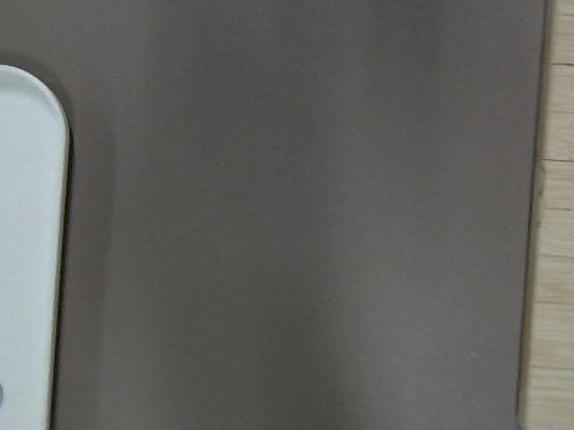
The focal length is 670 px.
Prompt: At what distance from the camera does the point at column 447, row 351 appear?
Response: approx. 326 millimetres

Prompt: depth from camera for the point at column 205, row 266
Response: approx. 340 millimetres

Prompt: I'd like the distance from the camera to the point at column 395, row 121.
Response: approx. 323 millimetres

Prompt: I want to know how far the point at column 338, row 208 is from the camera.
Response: approx. 329 millimetres

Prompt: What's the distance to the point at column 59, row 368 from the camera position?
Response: approx. 354 millimetres

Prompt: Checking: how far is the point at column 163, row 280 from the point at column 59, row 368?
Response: approx. 72 millimetres

